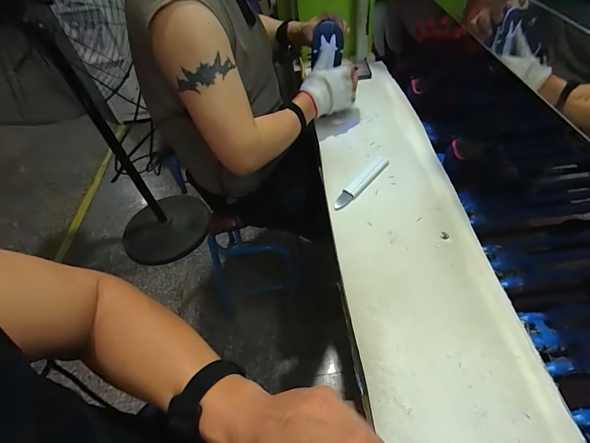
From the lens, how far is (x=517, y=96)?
83.3 centimetres

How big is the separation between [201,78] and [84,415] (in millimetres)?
471

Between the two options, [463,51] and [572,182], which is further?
[463,51]

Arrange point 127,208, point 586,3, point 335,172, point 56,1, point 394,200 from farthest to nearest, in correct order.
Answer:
point 127,208, point 56,1, point 335,172, point 394,200, point 586,3

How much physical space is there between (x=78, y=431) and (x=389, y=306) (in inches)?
15.33

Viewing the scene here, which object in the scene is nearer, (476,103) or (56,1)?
(476,103)

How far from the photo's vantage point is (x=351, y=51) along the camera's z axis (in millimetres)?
1008

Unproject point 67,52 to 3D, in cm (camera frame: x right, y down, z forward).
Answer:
(-69.0, -51.2, 104.5)

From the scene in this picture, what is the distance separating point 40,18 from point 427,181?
110.4cm

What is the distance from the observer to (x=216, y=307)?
136.2cm

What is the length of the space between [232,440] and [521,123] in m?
0.93

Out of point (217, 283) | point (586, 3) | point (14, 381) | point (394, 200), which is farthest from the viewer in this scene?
point (217, 283)

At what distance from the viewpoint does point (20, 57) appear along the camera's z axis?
984mm

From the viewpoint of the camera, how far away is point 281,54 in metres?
0.87

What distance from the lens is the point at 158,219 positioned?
160.3 centimetres

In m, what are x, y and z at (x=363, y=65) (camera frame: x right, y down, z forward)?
(0.197, -0.447, 0.942)

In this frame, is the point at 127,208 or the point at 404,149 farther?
the point at 127,208

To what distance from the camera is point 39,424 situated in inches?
12.91

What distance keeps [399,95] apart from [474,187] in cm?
32.6

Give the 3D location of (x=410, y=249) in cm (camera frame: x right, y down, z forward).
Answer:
(19.4, 4.7, 54.5)

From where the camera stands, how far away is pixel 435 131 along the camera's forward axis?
0.84 m

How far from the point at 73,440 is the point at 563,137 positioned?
41.41 inches

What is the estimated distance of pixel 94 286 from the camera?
35.2 centimetres
